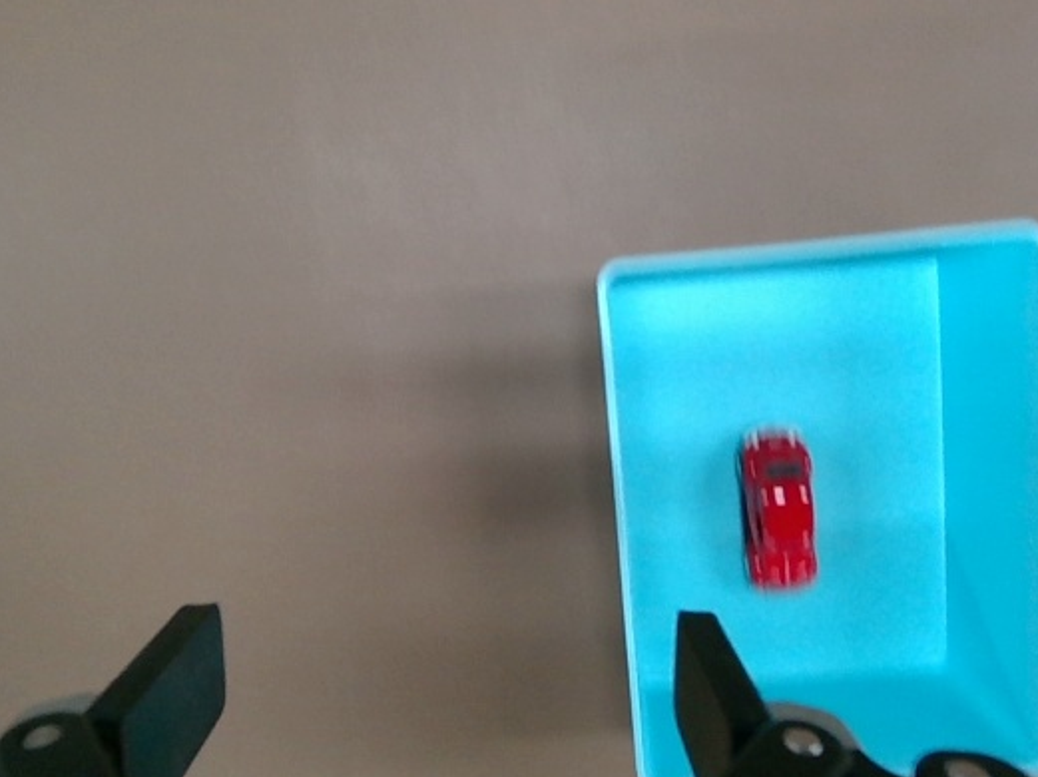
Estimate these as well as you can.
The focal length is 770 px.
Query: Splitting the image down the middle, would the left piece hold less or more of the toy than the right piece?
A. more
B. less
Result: B.
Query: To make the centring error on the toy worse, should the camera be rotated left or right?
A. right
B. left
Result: B.
